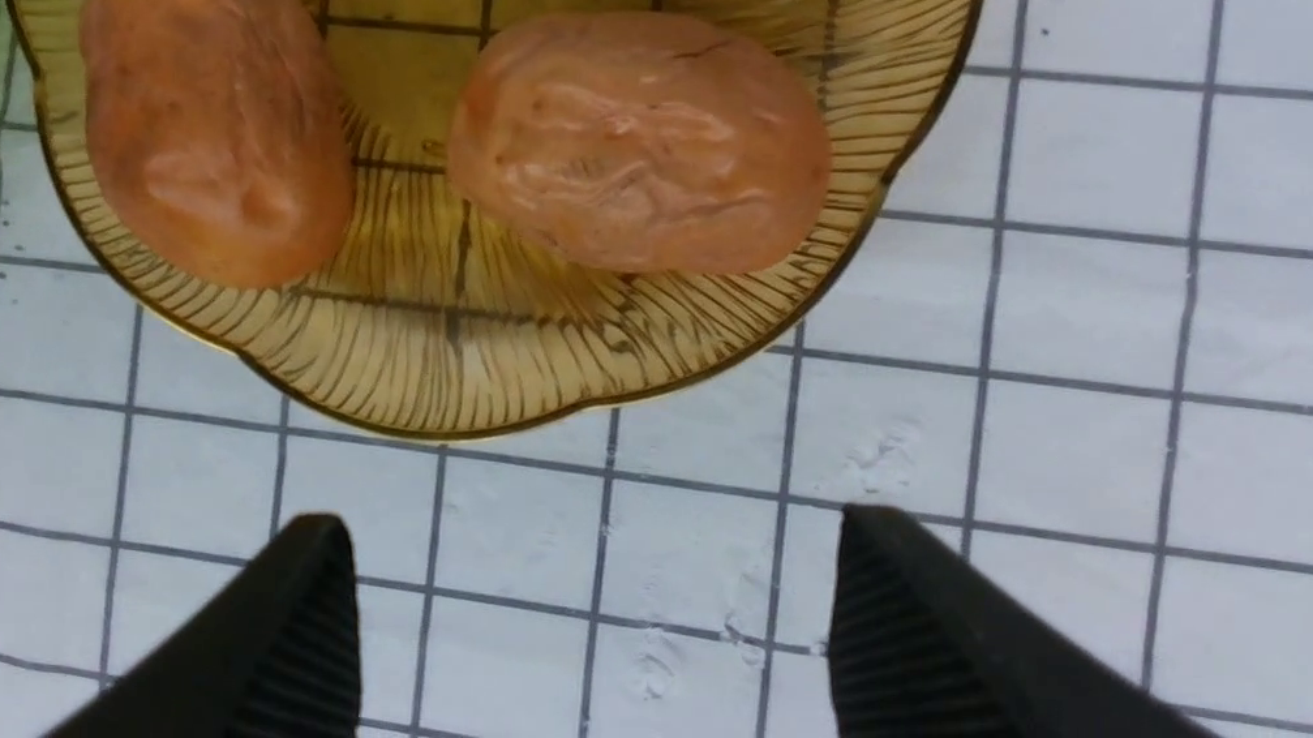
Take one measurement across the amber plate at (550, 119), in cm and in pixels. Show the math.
Real size ≈ 22.9 cm
Endpoints: (38, 119), (932, 119)
Size in pixels = 932 − 38 = 894 px
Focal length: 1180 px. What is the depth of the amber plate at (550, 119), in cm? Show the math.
Depth = focal length × real size / size in pixels = 1180 × 22.9 / 894 = 30.2 cm
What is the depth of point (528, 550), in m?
0.335
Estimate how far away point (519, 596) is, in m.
0.335
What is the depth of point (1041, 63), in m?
0.313
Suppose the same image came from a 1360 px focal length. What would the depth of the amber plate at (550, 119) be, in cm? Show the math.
Depth = focal length × real size / size in pixels = 1360 × 22.9 / 894 = 34.8 cm
